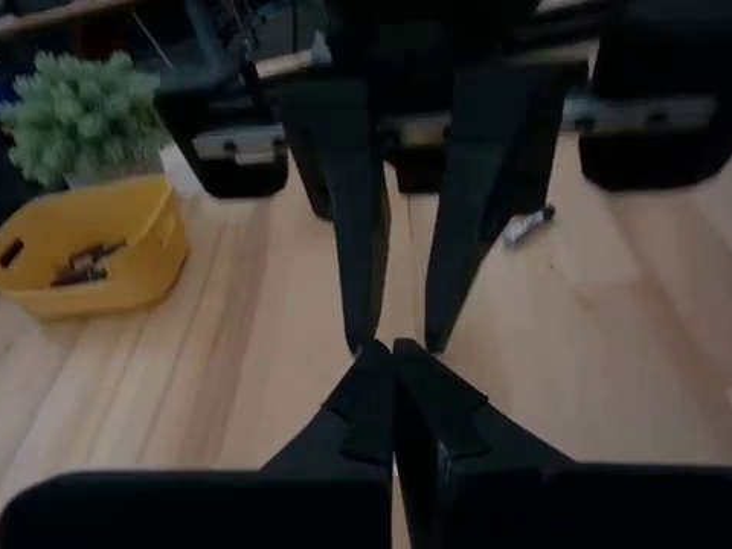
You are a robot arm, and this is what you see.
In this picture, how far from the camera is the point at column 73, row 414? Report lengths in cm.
Roughly 30.6cm from the viewpoint.
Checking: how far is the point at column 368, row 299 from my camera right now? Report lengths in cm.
12.4cm, roughly.
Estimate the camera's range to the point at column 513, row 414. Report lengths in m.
Somewhere near 0.249m.
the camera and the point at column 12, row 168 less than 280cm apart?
Yes.
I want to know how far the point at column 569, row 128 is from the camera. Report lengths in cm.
15.6cm from the camera.
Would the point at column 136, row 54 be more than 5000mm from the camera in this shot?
No.
